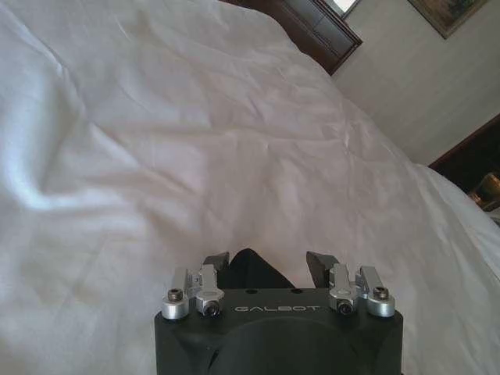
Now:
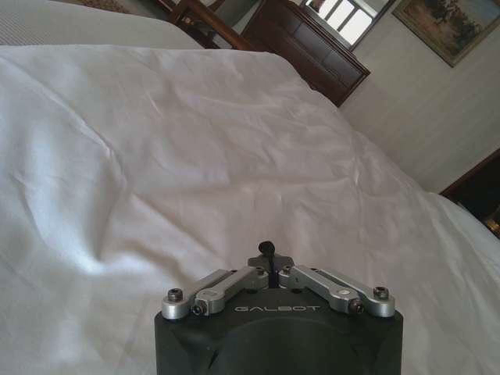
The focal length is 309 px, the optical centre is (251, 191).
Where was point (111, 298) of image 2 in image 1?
[59, 234]
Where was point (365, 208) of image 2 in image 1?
[355, 170]
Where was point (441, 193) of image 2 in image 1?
[429, 166]
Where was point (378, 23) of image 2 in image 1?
out of view
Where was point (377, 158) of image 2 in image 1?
[367, 126]
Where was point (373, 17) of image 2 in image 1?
out of view
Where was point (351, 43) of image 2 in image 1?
[344, 10]
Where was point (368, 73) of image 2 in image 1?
[360, 42]
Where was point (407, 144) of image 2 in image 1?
[396, 118]
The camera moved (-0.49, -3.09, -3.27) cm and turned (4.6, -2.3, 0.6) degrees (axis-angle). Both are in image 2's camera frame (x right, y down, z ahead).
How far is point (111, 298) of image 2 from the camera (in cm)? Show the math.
Match in image 1: (59, 234)
Lens distortion: small
With the camera's turn undone = (59, 234) rotated by (-4.6, 2.3, -0.6) degrees = (74, 260)
Shift in y = 260 - 298 = -38 px
Pixels from centre = 260 - 191 = 69 px
Depth = (focal length * move down - pixels from centre * move ahead) / shift = (309 * (-3.09) - 69 * (-3.27)) / (-38) = (-954.81 - (-225.63)) / (-38) = -729.18 / (-38) = 19.2 cm
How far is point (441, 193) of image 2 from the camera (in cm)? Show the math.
Match in image 1: (429, 166)
Lens distortion: small
With the camera's turn undone = (429, 166) rotated by (-4.6, 2.3, -0.6) degrees = (445, 189)
Shift in x = 445 - 441 = 4 px, too small to triangulate
Depth ~ 336.9 cm
